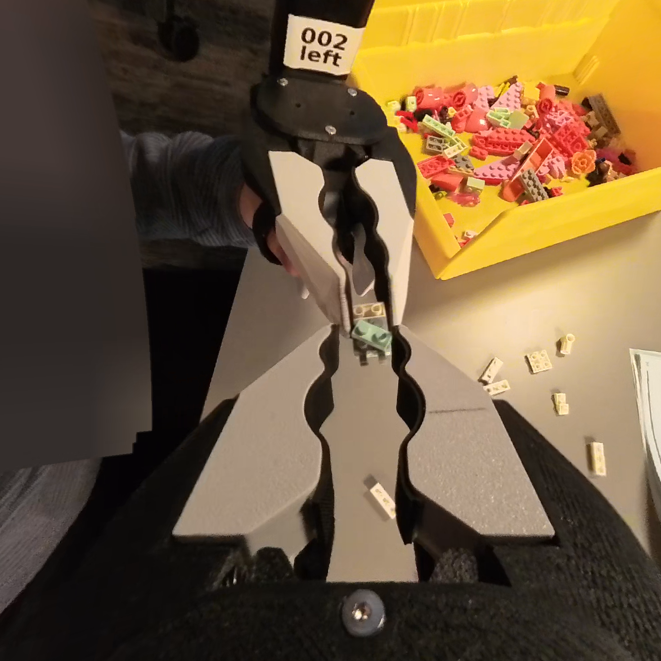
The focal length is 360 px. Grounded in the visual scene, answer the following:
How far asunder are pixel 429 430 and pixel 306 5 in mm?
205

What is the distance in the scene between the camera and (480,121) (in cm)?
35.5

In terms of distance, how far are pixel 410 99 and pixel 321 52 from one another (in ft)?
0.571

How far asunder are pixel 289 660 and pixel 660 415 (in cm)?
36.0

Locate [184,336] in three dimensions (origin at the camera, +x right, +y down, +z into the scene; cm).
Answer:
(-14.1, 1.0, 37.1)

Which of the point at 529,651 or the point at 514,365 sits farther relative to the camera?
the point at 514,365

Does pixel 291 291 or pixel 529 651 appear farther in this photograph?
pixel 291 291

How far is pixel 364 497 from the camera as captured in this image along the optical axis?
23.9cm

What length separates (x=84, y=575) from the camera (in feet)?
0.194

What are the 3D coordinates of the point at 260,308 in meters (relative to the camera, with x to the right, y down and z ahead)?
(-0.052, -0.014, 0.285)

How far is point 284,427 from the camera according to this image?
0.087 metres

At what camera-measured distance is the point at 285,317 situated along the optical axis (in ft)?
0.933

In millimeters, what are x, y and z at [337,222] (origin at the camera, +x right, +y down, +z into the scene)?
(5, -64, 231)

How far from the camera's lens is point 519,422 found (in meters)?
0.082

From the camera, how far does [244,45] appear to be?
1371 mm

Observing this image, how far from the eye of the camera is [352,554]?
8.88 inches

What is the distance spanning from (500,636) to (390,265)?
145 mm

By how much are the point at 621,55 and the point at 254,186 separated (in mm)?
420

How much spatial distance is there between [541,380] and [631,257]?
16.6 centimetres

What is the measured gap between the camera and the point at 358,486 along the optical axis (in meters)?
0.241
